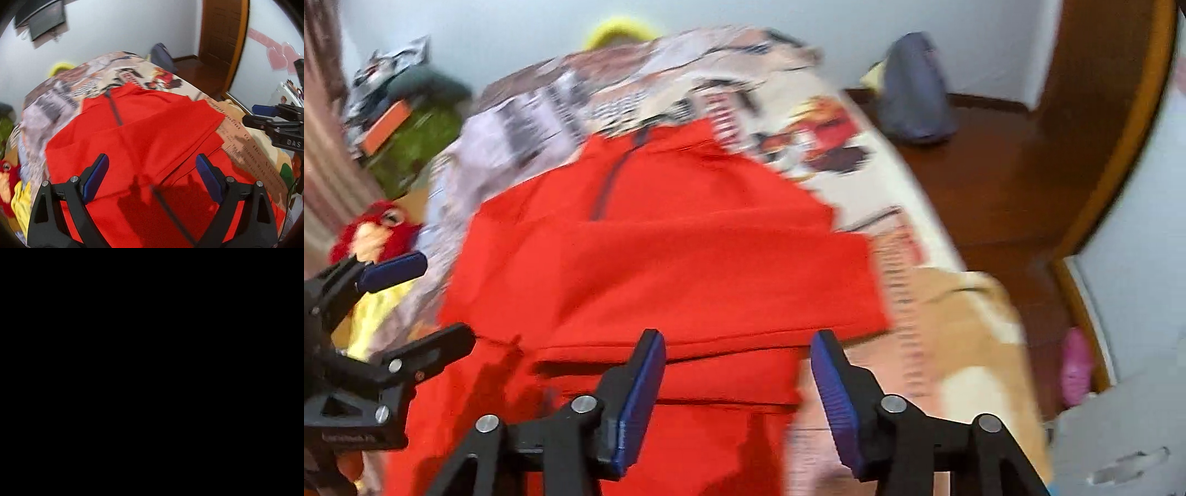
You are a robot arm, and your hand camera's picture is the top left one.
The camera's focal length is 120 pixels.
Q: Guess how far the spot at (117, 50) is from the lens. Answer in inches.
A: 43.6 in
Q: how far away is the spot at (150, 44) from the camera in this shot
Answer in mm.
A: 1257 mm
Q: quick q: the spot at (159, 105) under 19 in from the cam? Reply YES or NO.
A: YES
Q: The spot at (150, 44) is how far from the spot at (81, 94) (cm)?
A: 126.1 cm
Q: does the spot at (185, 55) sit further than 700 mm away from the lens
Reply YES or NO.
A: YES
